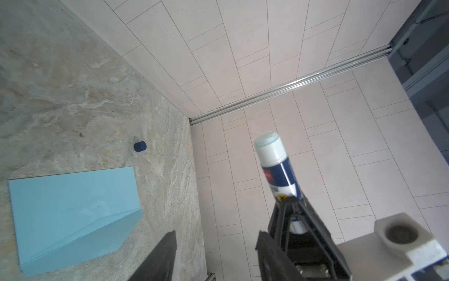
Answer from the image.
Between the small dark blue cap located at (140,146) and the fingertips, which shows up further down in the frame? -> The fingertips
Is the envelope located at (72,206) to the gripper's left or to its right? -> left
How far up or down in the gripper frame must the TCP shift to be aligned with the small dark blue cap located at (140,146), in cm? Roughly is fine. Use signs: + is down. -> 11
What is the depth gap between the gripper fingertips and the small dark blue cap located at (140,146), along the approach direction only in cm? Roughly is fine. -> 35
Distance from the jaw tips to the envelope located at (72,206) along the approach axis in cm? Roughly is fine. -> 15
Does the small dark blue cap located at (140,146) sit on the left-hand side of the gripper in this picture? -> Yes
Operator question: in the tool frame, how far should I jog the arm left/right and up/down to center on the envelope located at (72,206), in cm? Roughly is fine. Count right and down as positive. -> -26, 12
